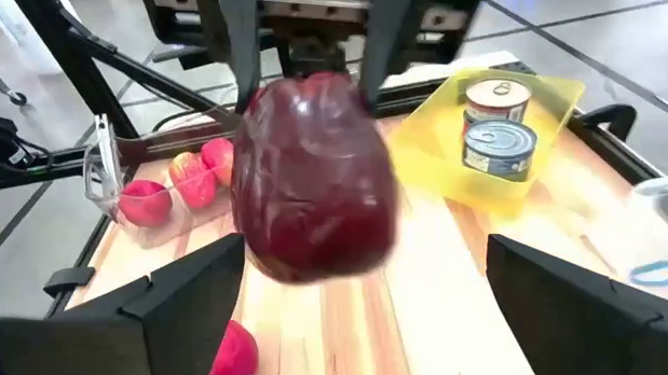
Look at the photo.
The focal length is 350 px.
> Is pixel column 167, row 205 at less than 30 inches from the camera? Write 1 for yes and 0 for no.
1
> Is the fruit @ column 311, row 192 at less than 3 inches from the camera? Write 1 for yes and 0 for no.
0
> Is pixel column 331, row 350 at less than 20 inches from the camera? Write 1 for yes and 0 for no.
1
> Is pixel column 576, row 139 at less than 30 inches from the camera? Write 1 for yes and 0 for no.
1
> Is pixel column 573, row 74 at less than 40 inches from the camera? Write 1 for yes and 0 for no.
0
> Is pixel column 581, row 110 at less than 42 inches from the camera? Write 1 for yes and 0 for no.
1
